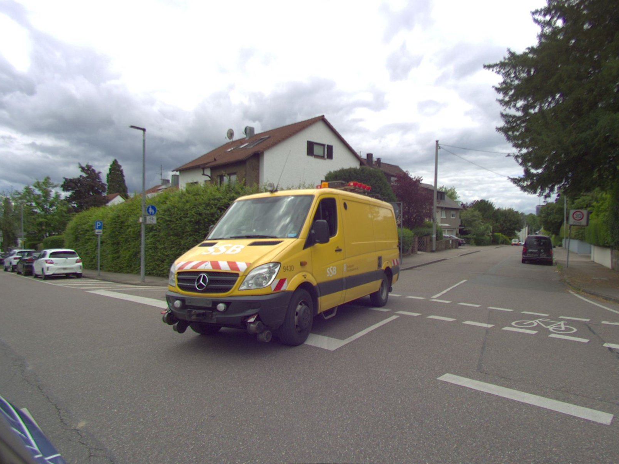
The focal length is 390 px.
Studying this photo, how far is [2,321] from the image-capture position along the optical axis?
323 inches

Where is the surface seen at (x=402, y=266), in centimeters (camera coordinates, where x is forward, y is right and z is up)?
(952, 233, -84)

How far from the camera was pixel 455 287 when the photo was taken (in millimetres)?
12492

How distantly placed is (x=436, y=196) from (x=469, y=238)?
36.1 m

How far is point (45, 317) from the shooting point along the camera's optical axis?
843cm

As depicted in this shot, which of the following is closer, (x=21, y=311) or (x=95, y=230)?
(x=21, y=311)

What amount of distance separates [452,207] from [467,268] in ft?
162

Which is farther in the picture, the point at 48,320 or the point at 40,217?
the point at 40,217

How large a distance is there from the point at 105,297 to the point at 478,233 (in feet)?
178

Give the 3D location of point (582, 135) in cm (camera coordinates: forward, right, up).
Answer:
(1092, 801, 274)

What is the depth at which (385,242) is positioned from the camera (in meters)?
8.49

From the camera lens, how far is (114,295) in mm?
12284

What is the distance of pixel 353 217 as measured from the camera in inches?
278

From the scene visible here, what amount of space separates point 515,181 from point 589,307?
5771mm

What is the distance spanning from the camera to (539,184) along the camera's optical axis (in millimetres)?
12981

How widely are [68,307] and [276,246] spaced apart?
749 centimetres

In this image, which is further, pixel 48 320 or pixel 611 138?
pixel 611 138

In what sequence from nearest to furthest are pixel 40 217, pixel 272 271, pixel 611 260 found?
pixel 272 271
pixel 611 260
pixel 40 217

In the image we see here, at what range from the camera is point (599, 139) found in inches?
438

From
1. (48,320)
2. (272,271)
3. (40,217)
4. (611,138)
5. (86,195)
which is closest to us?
(272,271)

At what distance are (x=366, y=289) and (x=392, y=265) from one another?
1678 mm

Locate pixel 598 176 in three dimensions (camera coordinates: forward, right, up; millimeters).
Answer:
(13563, 10553, 1951)

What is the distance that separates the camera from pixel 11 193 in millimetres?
40122
